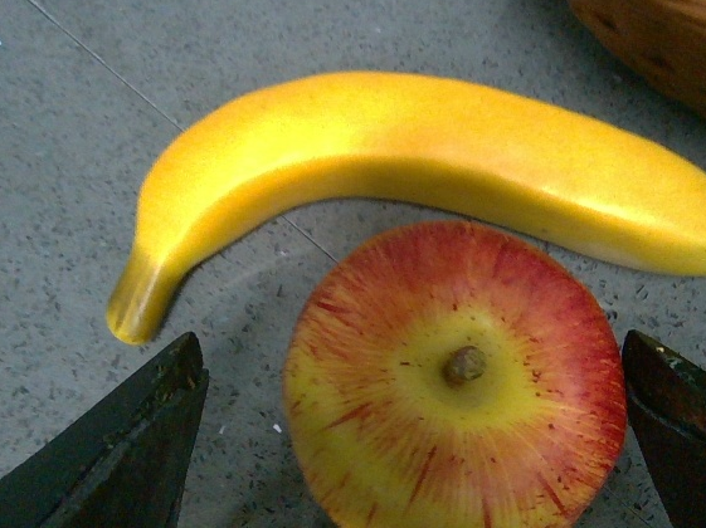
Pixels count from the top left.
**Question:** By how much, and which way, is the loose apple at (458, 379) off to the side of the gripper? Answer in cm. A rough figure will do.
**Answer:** 1 centimetre right.

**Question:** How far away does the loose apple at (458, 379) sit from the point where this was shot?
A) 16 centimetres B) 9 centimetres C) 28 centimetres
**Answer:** B

